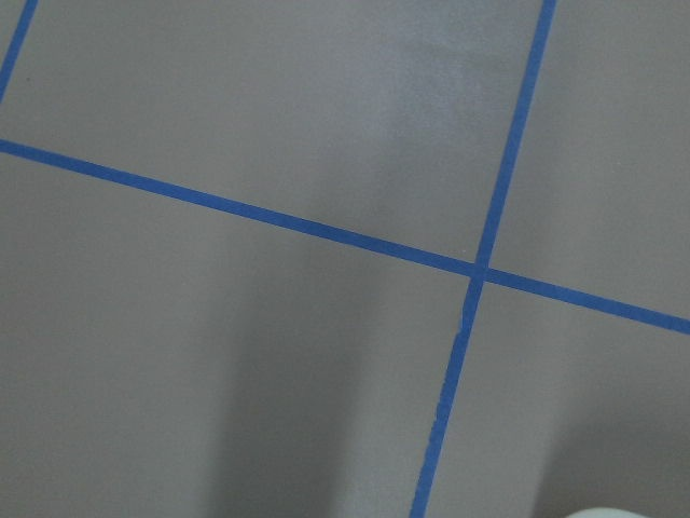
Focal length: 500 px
Operator: Let me check the distance from the point at (401, 87) to the point at (384, 268). Measure in millimeters. Answer in JSON.
Robot: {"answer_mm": 139}
Operator: Guess how far the point at (337, 207) is from the lens. Measure in millimeters. Answer in JSON.
Robot: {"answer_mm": 374}
Operator: 900mm — is the point at (675, 311) closer than that to the camera? Answer in JSON.
Robot: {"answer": true}
Operator: Where along the depth axis is the point at (439, 142), counting from the camera in millimeters? Answer in JSON.
Robot: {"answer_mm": 375}
Operator: dist the point at (435, 421) to the point at (337, 207) in millimeters? Answer in JSON.
Robot: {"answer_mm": 169}
Operator: Say how far the point at (675, 311) is from the point at (321, 201). Measure in millimeters. Answer in JSON.
Robot: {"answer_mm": 266}
Operator: Estimate the distance between the camera and the point at (401, 87). Measure in millimeters. Answer in JSON.
Robot: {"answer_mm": 381}
